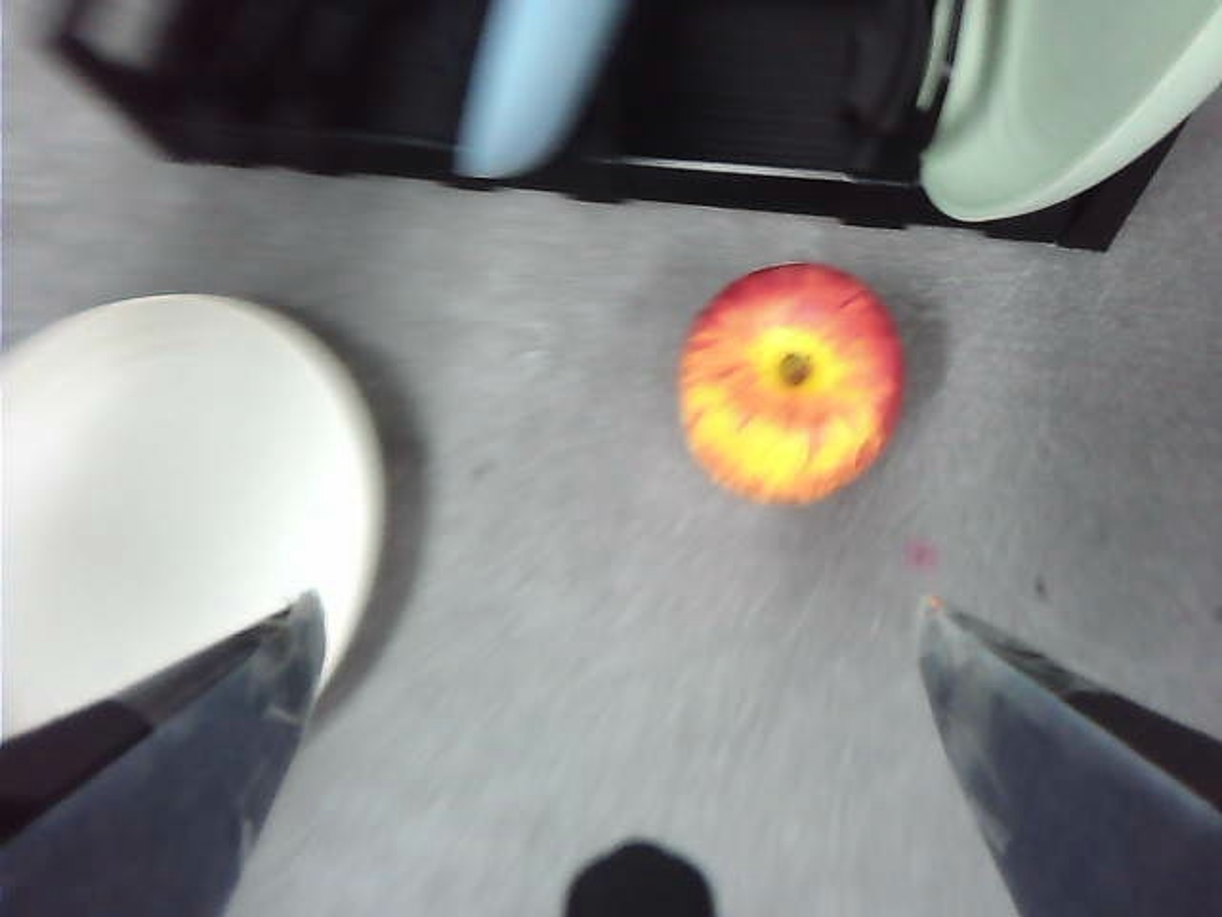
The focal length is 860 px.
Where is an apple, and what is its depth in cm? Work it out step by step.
Position in the image: (791, 367)
Edge pixels: (791, 264), (791, 501)
Apparent size = 501 - 264 = 237 px
Actual size ≈ 7.1 cm
Depth = focal length · actual size / apparent size = 860 · 7.1 / 237 = 25.8 cm
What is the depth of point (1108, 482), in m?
0.28
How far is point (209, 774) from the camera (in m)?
0.10
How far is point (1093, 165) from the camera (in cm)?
20.8
